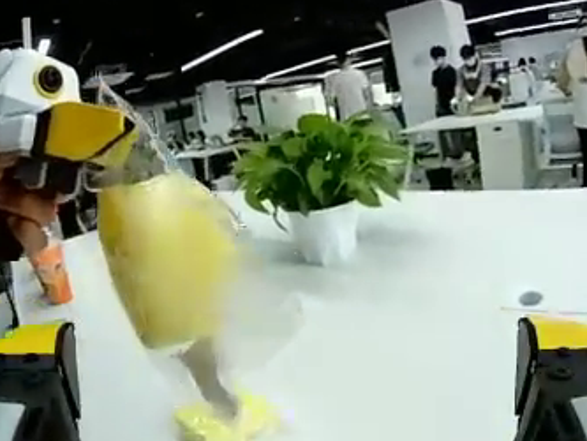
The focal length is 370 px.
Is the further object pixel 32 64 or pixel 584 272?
pixel 584 272

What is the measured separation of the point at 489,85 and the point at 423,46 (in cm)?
173.9

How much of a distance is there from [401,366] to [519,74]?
5447 millimetres

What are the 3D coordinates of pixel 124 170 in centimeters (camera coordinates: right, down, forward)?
(-7.6, -2.1, 15.4)

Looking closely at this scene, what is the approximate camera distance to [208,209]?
0.136 meters

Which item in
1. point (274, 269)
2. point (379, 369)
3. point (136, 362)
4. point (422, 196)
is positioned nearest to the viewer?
point (379, 369)

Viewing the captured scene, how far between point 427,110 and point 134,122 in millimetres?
5742

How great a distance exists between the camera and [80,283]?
93.0cm

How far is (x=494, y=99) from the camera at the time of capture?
3672 mm

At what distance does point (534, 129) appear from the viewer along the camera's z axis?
270.1 centimetres

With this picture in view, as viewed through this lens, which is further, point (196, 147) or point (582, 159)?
point (196, 147)

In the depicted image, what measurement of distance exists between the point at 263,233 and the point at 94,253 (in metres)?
0.644

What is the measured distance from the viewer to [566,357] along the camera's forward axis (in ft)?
0.241

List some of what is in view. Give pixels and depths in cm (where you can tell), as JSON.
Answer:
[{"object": "yellow silicone block", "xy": [163, 254], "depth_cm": 12.8}, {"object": "clear plastic bag", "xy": [193, 293]}, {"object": "orange bottle", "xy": [48, 270], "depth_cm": 76.0}, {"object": "potted green plant", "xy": [321, 170], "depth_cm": 68.3}, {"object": "round socket", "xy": [533, 298], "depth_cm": 47.6}]

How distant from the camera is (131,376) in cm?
50.4

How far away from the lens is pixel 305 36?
5.278 metres

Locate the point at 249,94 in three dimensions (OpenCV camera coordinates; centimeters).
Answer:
(-70.2, -197.2, 558.1)

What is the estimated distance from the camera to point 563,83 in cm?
198.8
